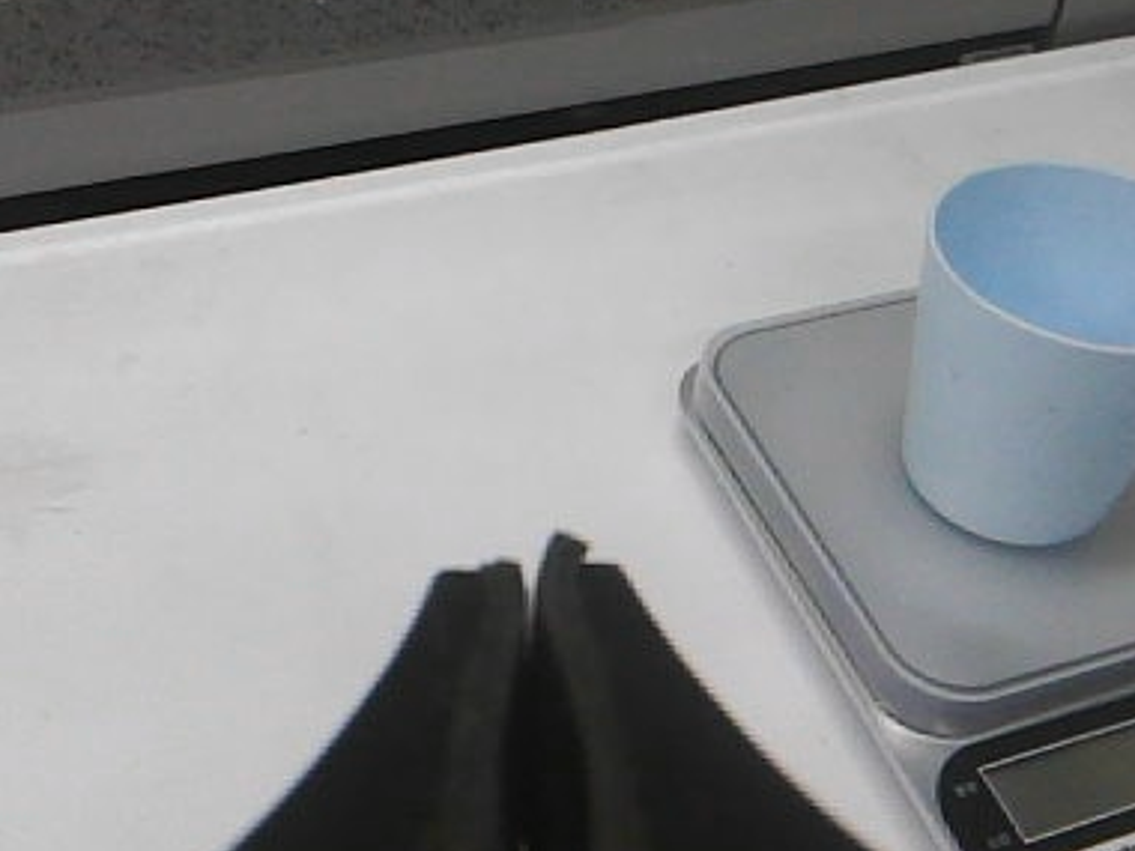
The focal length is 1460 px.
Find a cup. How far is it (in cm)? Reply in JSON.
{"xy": [1082, 300], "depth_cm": 40.5}
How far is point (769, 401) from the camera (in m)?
0.441
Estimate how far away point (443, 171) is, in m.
0.590
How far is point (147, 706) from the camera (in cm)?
39.4
